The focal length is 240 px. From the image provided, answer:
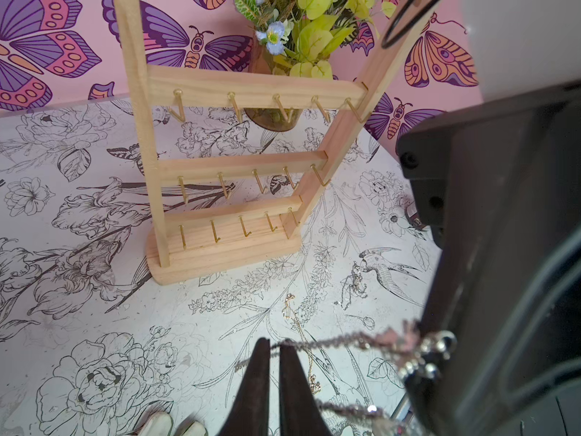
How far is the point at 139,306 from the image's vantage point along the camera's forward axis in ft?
1.054

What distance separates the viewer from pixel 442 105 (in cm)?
60.8

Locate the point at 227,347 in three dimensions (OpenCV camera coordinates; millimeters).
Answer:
(-88, 166, 334)

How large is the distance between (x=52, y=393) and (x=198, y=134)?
0.431 m

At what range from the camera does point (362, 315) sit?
0.430 metres

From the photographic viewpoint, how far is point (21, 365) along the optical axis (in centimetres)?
25.5

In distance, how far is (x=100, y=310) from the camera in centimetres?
30.3

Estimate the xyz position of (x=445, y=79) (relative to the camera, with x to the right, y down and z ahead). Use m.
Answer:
(0.359, -0.302, 0.587)

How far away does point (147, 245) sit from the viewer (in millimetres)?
351

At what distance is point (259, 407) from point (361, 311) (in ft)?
1.330

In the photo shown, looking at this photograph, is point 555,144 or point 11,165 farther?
point 11,165

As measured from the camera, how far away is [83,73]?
439 millimetres

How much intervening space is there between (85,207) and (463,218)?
461 mm

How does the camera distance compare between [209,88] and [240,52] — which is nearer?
[209,88]

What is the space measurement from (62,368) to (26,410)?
40 mm

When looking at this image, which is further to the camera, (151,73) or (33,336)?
(33,336)

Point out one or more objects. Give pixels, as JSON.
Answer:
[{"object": "necklace", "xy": [327, 344]}, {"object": "thin gold chain", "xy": [301, 328]}]

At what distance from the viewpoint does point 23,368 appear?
25.4 cm
